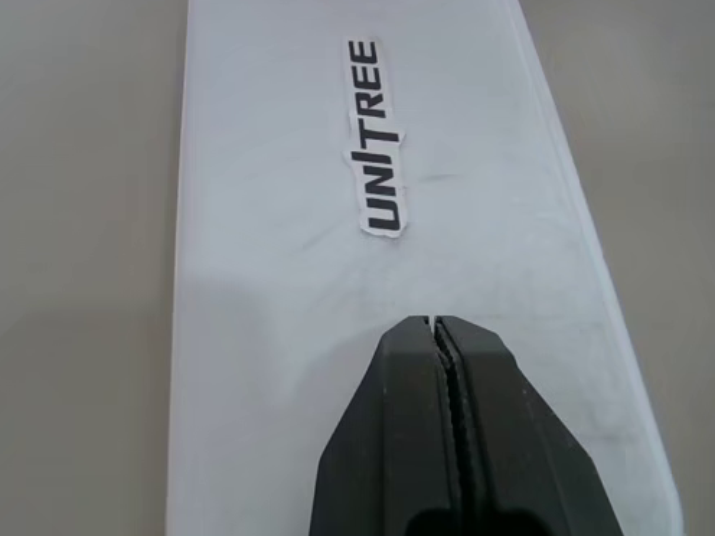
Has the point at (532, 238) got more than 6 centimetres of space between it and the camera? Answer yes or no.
yes

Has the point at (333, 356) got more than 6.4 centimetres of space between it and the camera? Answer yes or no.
yes

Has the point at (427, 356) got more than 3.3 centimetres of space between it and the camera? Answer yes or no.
yes

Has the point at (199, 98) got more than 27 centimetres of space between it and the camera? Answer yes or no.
no

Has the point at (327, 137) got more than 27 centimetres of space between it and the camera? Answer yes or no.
no

